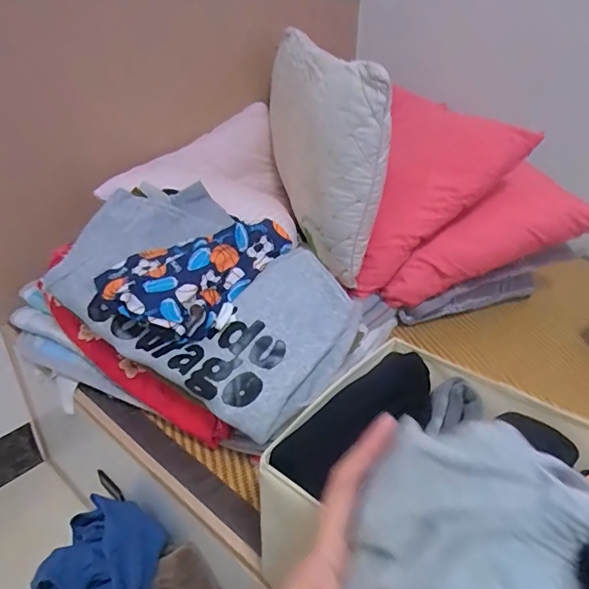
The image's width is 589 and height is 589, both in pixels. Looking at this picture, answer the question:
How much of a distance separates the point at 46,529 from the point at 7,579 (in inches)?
5.05

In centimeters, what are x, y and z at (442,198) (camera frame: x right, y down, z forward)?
(25.2, -16.3, 80.8)

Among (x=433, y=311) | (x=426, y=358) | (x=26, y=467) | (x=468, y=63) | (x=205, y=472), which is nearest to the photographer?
(x=426, y=358)

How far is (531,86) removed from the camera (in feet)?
3.899

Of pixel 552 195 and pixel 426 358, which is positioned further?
pixel 552 195

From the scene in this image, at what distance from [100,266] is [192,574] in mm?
426

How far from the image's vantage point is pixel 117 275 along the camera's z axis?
26.08 inches

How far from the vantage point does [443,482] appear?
23.5cm

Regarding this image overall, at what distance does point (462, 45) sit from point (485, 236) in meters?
0.601

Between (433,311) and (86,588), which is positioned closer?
(86,588)

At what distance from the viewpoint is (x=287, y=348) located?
58.8cm

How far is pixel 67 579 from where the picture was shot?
23.10 inches

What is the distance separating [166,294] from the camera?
634 millimetres

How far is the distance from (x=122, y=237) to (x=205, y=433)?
0.998 ft

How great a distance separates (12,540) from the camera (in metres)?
1.108

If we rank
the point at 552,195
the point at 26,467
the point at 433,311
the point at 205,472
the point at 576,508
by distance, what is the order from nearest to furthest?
the point at 576,508 → the point at 205,472 → the point at 552,195 → the point at 433,311 → the point at 26,467

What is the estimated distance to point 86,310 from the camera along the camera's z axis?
65.8cm

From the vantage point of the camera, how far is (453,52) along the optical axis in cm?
117.3

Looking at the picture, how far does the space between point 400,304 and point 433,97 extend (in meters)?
0.681

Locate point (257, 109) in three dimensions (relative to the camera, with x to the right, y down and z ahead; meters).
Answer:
(-0.093, -0.464, 1.191)

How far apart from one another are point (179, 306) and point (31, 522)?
2.849 feet

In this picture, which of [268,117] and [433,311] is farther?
[268,117]

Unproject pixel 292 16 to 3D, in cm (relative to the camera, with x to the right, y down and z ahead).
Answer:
(-0.4, -65.0, 111.1)
